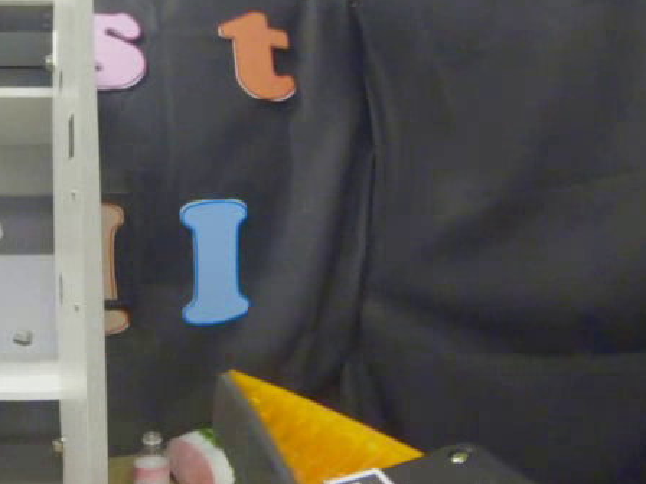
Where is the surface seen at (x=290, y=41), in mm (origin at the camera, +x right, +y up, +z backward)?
(-45, 602, -1158)

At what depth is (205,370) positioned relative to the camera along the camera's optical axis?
100.4cm

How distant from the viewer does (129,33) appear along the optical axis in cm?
92.5

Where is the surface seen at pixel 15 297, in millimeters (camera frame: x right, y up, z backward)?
(-545, -131, -699)

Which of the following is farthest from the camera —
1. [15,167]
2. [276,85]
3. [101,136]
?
[276,85]

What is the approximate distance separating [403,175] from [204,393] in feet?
2.46

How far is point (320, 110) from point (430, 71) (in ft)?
1.04

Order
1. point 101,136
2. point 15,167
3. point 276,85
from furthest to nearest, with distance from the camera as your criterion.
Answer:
point 276,85
point 101,136
point 15,167

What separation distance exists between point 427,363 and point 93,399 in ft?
3.08

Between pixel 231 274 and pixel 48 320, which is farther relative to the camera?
pixel 231 274

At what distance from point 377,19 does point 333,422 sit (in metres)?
1.34

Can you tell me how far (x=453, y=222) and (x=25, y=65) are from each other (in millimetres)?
990

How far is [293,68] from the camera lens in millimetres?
1143

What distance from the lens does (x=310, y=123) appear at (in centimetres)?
113.1

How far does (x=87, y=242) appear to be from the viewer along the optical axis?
30.0cm

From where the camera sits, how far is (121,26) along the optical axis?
0.92 meters

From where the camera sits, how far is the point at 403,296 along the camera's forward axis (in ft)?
3.80

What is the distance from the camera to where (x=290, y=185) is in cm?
110.6

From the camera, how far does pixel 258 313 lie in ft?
3.50

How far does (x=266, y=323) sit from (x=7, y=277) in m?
0.59

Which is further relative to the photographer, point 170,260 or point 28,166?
point 170,260

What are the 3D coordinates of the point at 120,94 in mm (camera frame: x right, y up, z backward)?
(-430, 375, -899)

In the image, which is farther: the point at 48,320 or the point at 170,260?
the point at 170,260
